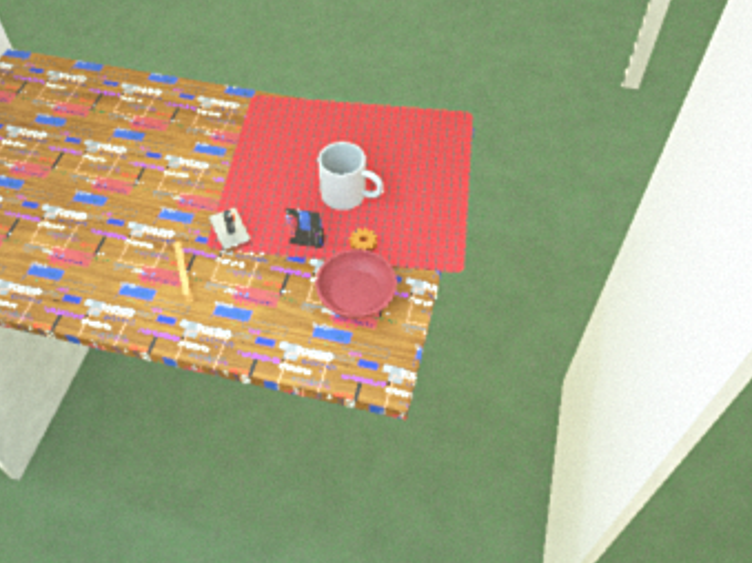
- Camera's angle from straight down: 34°
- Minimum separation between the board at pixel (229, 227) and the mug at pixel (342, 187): 14.4cm
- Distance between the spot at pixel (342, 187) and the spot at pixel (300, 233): 10.5cm
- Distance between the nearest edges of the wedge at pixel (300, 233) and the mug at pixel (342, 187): 6.4cm
